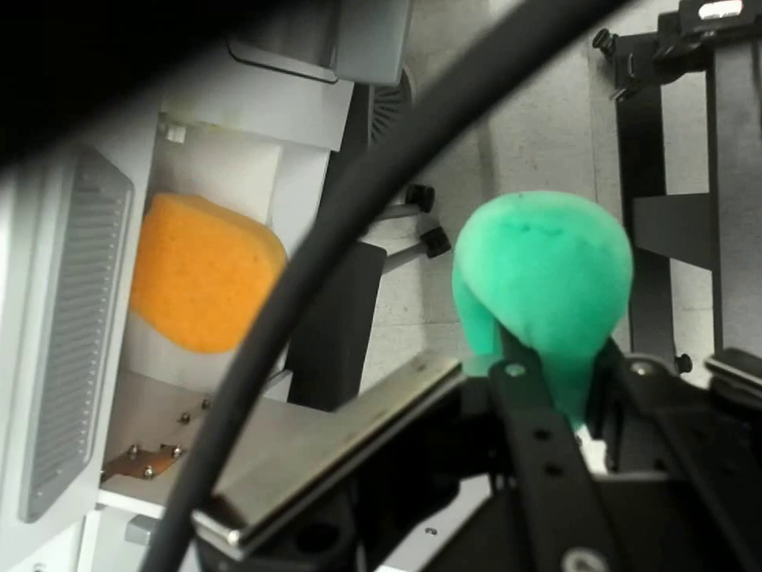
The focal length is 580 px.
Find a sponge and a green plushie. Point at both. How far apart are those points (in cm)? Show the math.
Sponge: at (211, 260), depth ≈ 46.8 cm
Green plushie: at (542, 260), depth ≈ 14.3 cm
Difference in the image plane ≈ 21.4 cm
Depth difference = 46.8 − 14.3 = 32.5 cm
Straight-line distance = √(difference in the image plane² + depth difference²) = √(21.4² + 32.5²) = 38.9 cm
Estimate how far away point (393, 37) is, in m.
0.446
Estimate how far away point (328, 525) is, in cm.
9.0
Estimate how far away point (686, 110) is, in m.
0.997
